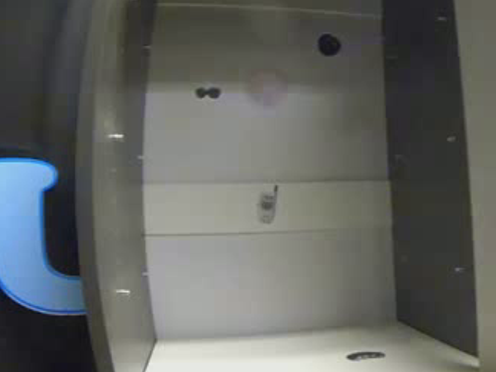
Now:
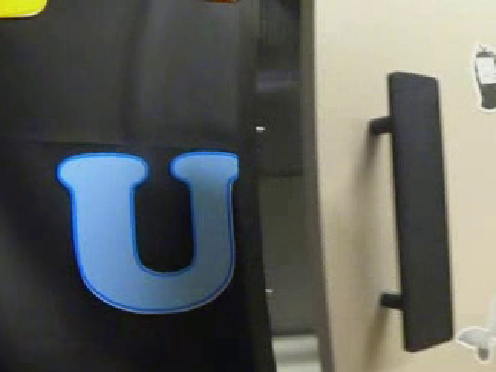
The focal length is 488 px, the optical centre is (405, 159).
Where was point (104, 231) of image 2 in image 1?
[16, 234]
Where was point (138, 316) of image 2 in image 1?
[45, 316]
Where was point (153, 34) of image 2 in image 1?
[68, 44]
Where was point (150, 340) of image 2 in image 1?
[58, 341]
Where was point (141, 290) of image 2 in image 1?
[49, 291]
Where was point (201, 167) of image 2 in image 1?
hidden
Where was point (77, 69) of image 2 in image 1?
out of view
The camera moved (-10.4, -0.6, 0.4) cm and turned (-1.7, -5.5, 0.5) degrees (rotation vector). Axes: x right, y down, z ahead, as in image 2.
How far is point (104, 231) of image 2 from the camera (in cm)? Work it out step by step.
In image 1: (16, 234)
Lens distortion: too large to triangulate
Estimated depth ≈ 70.9 cm
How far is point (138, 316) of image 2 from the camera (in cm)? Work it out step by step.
In image 1: (45, 316)
Lens distortion: too large to triangulate
Estimated depth ≈ 71.0 cm
